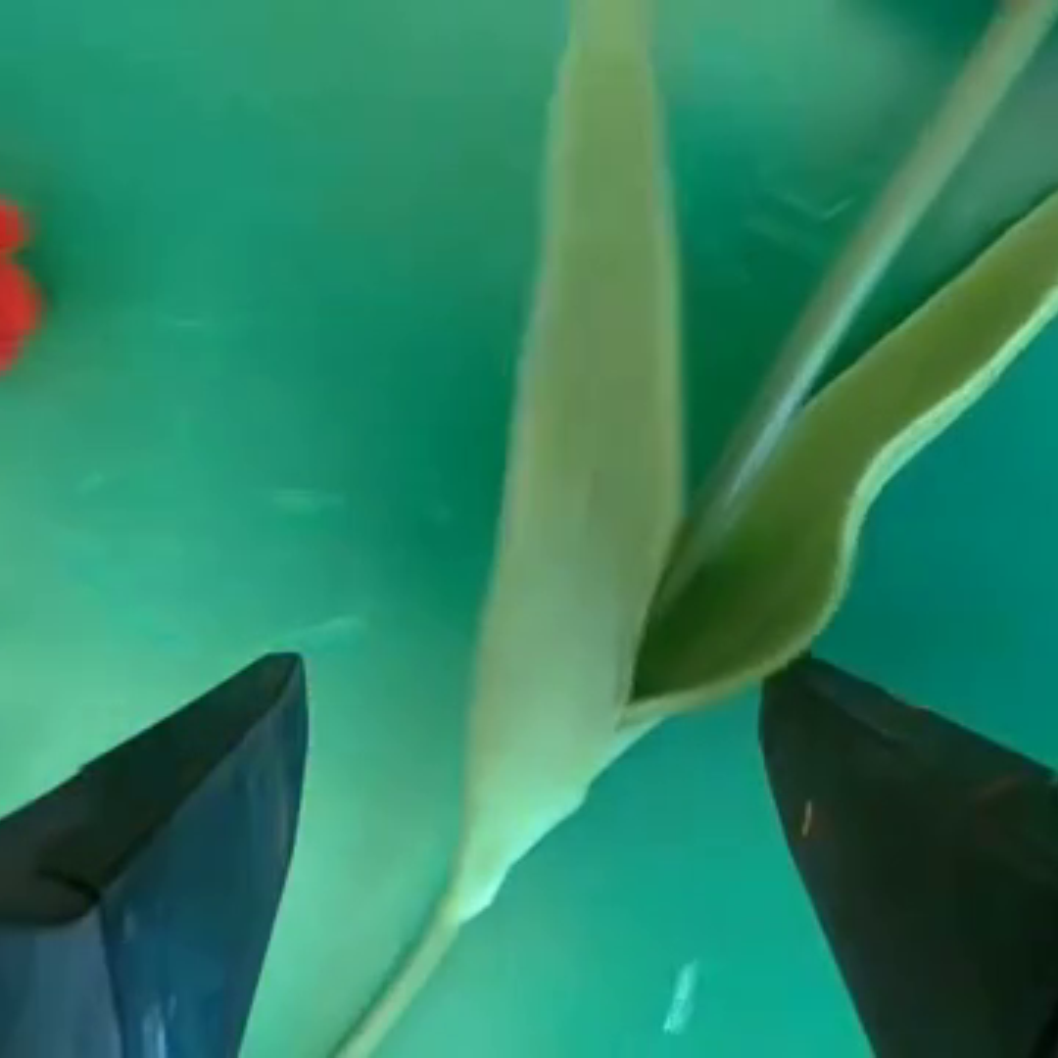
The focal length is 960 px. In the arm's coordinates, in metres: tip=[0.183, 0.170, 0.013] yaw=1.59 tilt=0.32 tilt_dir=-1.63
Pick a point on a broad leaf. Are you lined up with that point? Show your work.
Broad leaf: at (756, 603)
Where the gripper would land: (547, 679)
Offset right in the picture ≈ 0.021 m
Offset up in the picture ≈ 0.013 m
Picture right, in the arm's axes = (cos(yaw), sin(yaw)) = (cos(1.59), sin(1.59)) = (-0.019, 1.000)
Picture up, in the arm's axes = (-sin(yaw), cos(yaw)) = (-1.000, -0.019)
Move = offset right * picture right + offset up * picture up = 0.021 * (-0.019, 1.000) + 0.013 * (-1.000, -0.019) = (-0.013, 0.021) m
Goal = tip + move = (0.183, 0.170) + (-0.013, 0.021) = (0.170, 0.191) m
Distance to move = sqrt((-0.013)^2 + 0.021^2) = 0.025 m
Lined up (within 0.02 m)? 0.025 >= 0.02, so no
